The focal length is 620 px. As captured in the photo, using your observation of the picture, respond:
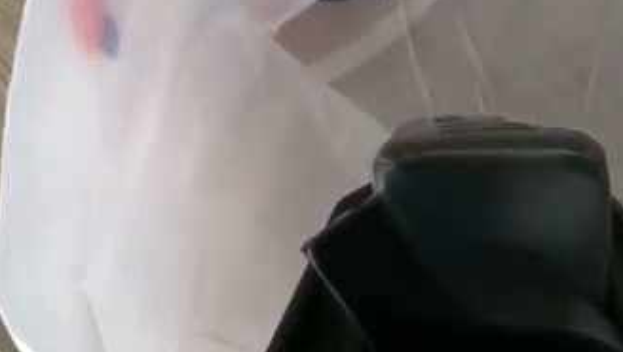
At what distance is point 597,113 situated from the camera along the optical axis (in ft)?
0.637

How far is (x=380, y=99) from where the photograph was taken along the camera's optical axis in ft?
0.709

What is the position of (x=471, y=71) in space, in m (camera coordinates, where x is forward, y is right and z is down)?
(0.209, 0.054, -0.035)

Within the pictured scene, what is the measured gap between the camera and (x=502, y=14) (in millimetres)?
209

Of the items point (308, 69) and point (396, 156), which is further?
point (308, 69)

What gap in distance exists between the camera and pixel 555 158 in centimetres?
8.7

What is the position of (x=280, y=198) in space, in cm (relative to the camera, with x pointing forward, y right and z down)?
(20.2, -0.9, 0.8)

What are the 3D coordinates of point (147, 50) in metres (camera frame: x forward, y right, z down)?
(0.191, -0.045, -0.035)

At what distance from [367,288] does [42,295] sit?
0.085 meters

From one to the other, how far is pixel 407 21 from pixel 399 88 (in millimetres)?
23

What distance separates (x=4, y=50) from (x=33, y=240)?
0.490 ft

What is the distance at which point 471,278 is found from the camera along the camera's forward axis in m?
0.084

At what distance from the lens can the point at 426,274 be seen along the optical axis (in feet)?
0.276

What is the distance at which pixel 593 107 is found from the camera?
0.639ft

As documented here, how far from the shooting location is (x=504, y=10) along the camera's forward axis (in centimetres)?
20.9

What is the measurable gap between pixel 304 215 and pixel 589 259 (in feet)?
0.422

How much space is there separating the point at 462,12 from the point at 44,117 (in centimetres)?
13.2

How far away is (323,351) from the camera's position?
0.288 ft

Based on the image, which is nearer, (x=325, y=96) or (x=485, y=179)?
(x=485, y=179)

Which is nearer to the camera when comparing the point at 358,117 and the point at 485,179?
the point at 485,179
